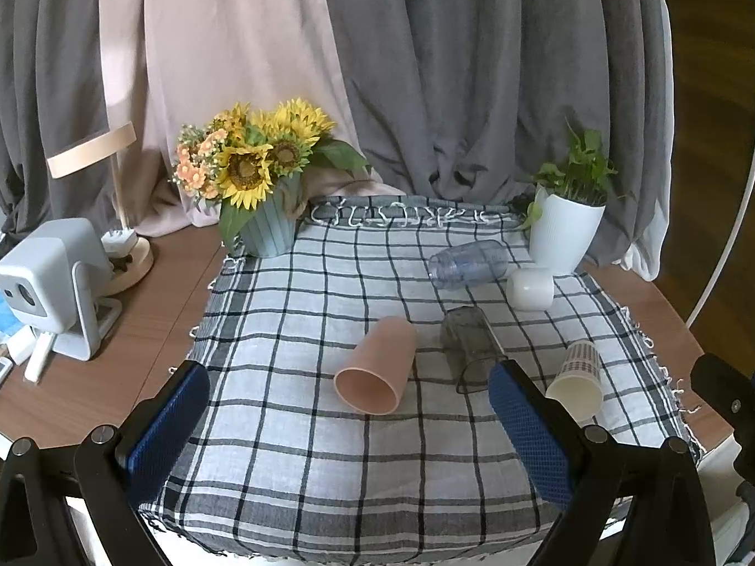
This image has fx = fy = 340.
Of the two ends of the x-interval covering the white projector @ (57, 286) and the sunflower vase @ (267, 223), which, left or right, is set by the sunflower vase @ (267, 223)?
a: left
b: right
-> b: right
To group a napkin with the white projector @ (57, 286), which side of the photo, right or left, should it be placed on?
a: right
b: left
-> b: left
